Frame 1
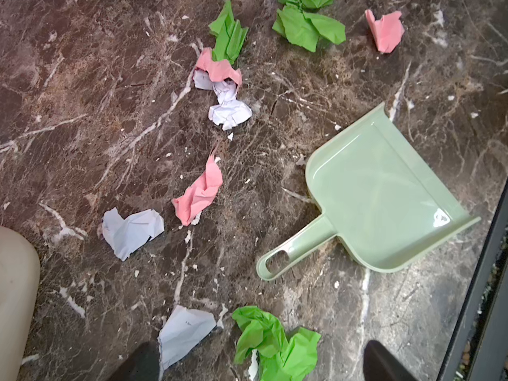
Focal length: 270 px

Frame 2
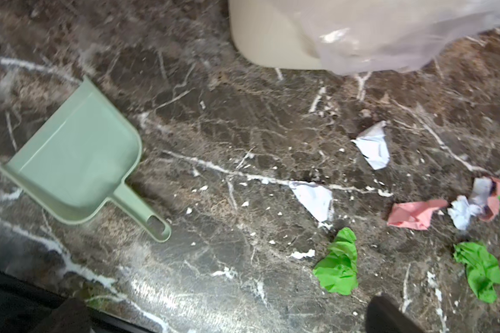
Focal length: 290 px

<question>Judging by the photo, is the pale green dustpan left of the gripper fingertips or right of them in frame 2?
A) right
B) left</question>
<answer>B) left</answer>
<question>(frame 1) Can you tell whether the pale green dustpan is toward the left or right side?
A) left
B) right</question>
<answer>B) right</answer>
